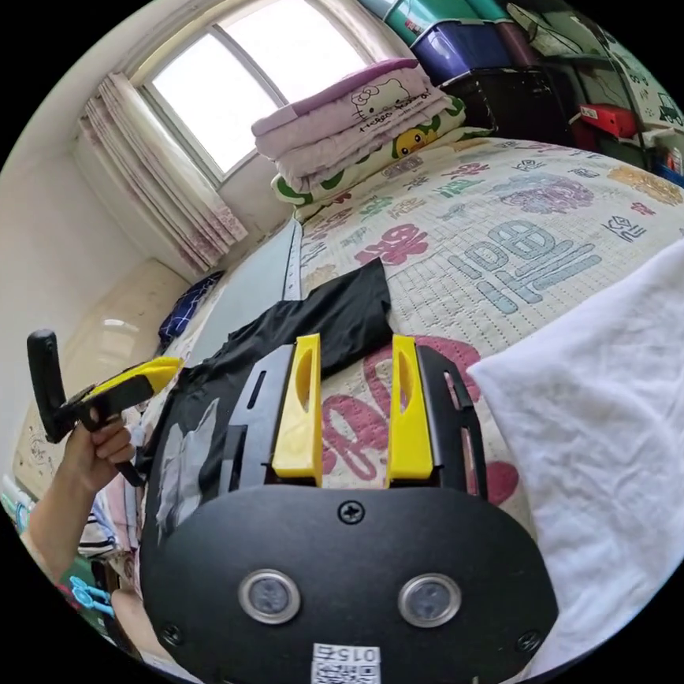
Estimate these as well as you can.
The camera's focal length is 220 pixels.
Which has the larger distance to the camera, the surface at (251, 288) or the patterned quilt near (528, 218)?
Answer:
The surface at (251, 288).
Which has the larger distance to the camera, the surface at (337, 444) or the surface at (442, 195)?
Answer:
The surface at (442, 195).
Which has the larger distance to the camera, the surface at (290, 457) or the surface at (415, 217)?
Answer:
The surface at (415, 217).
Which has the larger distance to the camera, the surface at (234, 432) or the surface at (299, 146)?
Answer:
The surface at (299, 146).
